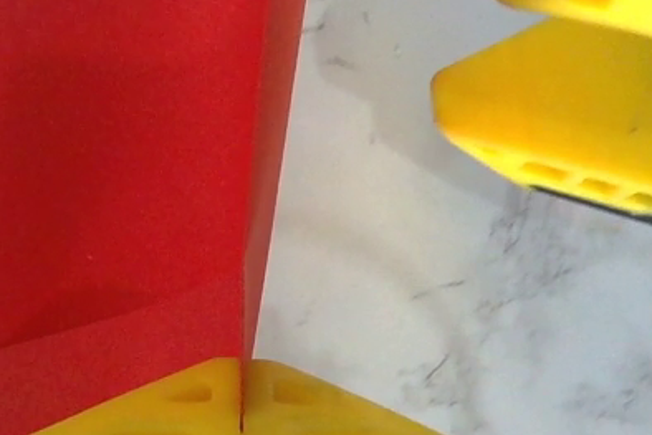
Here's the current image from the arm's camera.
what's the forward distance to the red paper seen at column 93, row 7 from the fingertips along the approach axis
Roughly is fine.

About 2in

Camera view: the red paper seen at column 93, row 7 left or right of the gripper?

Left

